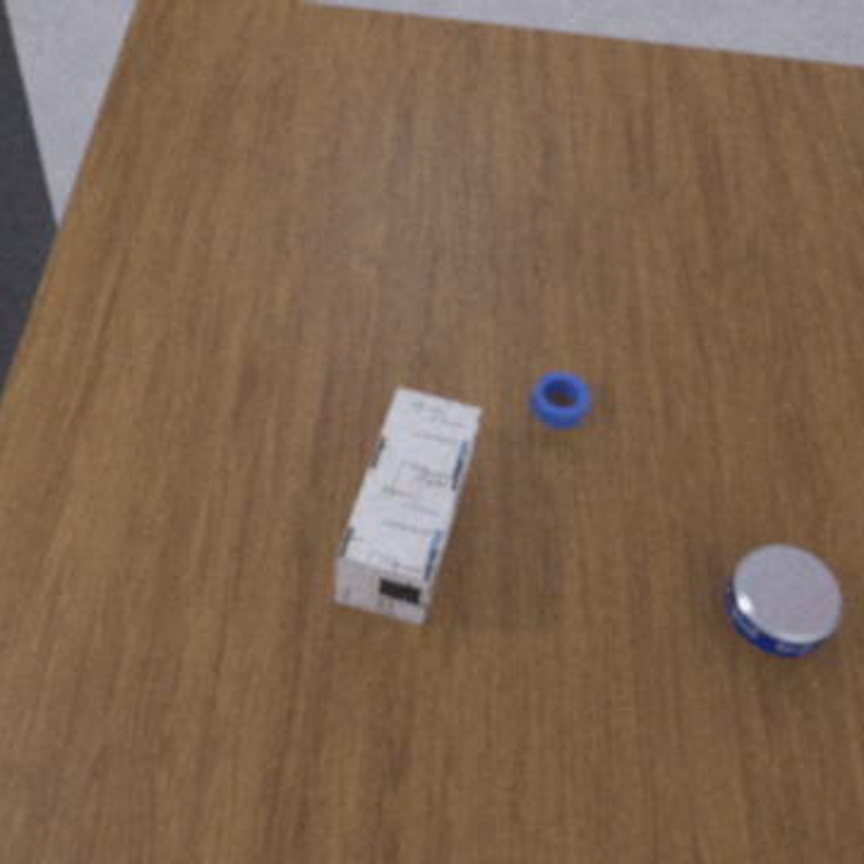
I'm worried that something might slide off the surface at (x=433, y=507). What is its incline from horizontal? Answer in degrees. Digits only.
1
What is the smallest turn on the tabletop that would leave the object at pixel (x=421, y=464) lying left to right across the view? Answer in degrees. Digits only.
75
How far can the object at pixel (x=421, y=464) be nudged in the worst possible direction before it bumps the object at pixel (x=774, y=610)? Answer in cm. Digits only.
22.4
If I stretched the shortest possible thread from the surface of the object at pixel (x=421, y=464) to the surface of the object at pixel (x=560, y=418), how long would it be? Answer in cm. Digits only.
7.5
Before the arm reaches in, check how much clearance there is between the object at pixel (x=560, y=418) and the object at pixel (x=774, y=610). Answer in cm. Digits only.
18.5
